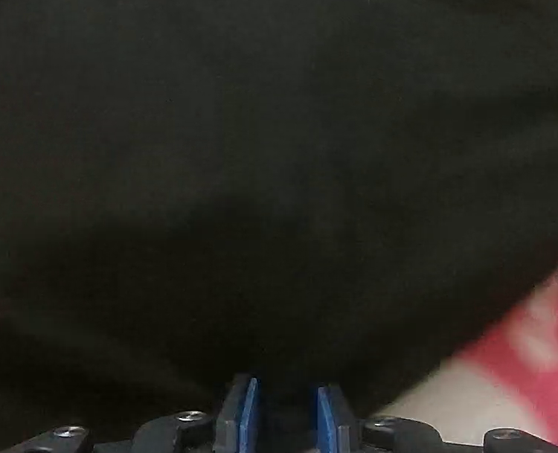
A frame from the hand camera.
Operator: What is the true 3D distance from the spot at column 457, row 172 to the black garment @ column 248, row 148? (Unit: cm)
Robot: ~8.4 cm.
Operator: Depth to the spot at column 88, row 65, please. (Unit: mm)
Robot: ~204 mm.
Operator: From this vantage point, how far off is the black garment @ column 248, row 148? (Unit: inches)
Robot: ~7.7 in.
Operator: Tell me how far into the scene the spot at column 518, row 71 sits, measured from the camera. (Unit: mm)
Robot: ~261 mm.
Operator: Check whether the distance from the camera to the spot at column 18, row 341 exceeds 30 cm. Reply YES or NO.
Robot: NO.
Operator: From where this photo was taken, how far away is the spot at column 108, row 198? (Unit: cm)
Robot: ~17.1 cm.
